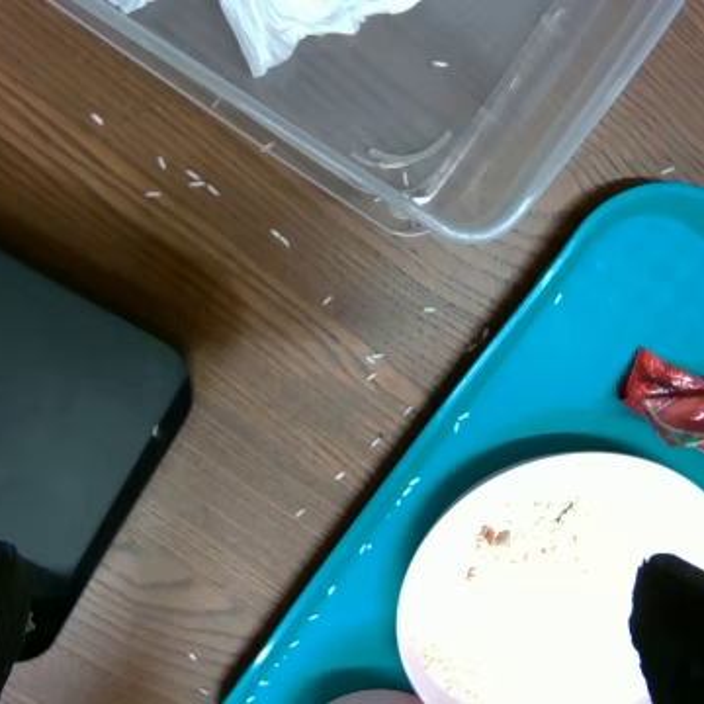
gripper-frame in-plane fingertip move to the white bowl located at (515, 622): right by 4.0 inches / down by 8.5 inches
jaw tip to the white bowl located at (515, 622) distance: 11.7 inches
